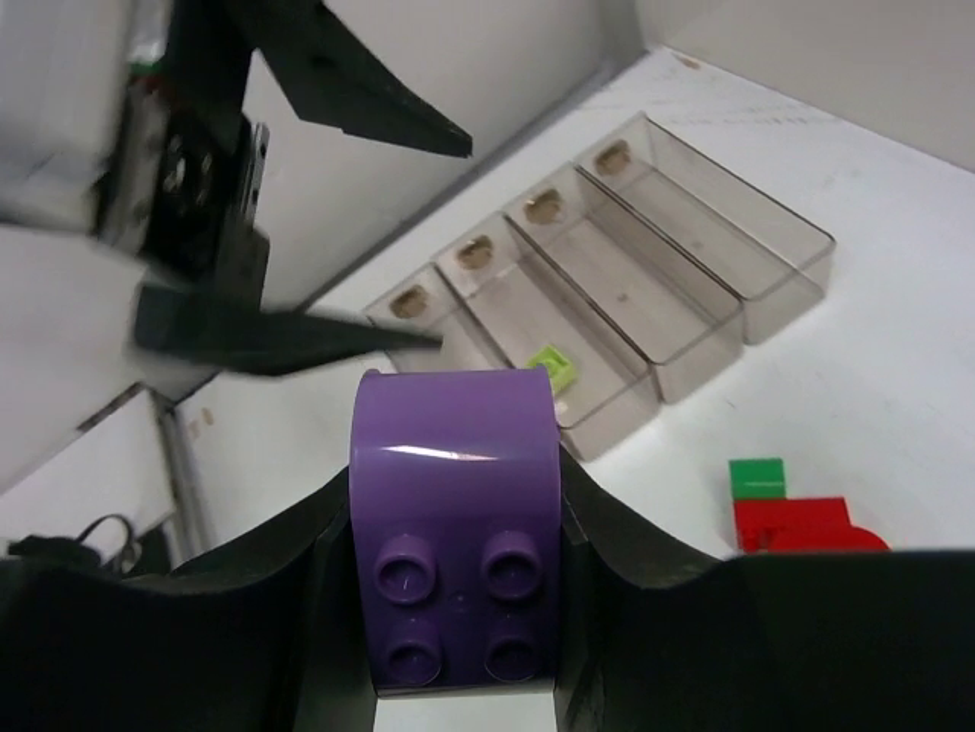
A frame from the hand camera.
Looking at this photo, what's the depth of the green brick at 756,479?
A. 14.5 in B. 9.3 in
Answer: A
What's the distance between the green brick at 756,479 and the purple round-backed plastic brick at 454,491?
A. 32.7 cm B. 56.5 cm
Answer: A
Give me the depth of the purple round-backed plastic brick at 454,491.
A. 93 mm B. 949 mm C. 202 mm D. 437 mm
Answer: A
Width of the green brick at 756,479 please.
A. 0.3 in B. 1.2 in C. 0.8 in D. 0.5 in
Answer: B
